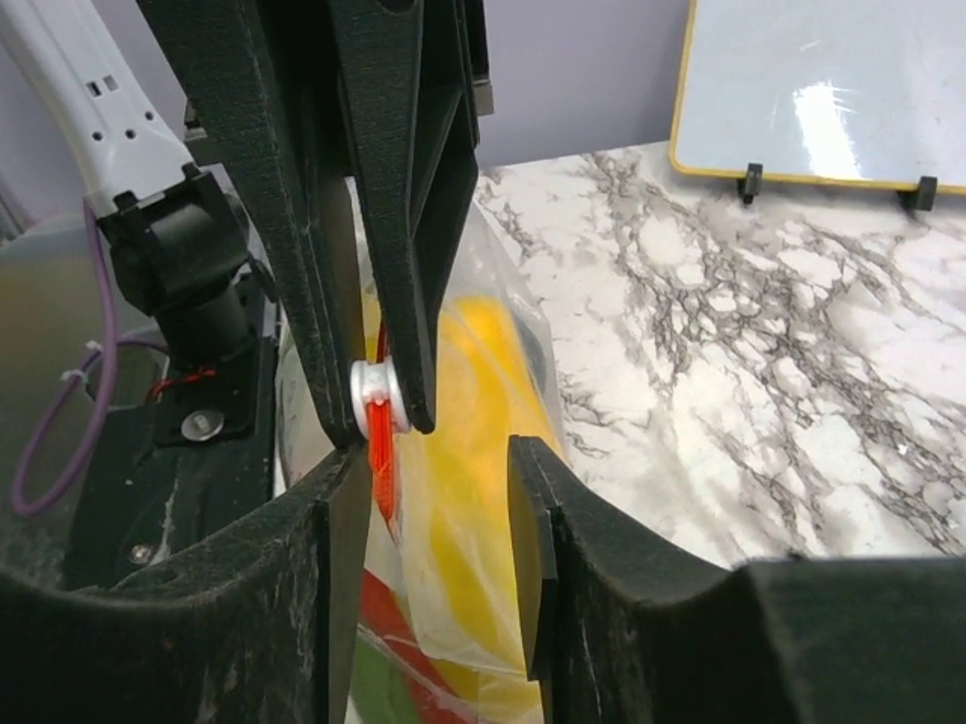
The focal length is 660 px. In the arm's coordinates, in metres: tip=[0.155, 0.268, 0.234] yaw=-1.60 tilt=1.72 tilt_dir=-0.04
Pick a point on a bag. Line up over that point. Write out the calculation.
Bag: pixel (436, 604)
Spot straight below the gripper: (441, 447)
Gap right in the image ≈ -0.006 m
Gap up in the image ≈ -0.010 m
Image right, in the arm's axes = (cos(yaw), sin(yaw)) = (cos(-1.60), sin(-1.60)) = (-0.029, -1.000)
Image up, in the arm's axes = (-sin(yaw), cos(yaw)) = (1.000, -0.029)
Move = gap right × image right + gap up × image up = -0.006 × (-0.029, -1.000) + (-0.010) × (1.000, -0.029) = (-0.010, 0.006) m
Goal = tip + move = (0.155, 0.268) + (-0.010, 0.006) = (0.145, 0.274) m
Length of the move = √((-0.010)² + 0.006²) = 0.012 m
Already lined up (within 0.02 m)? 0.012 < 0.02, so yes
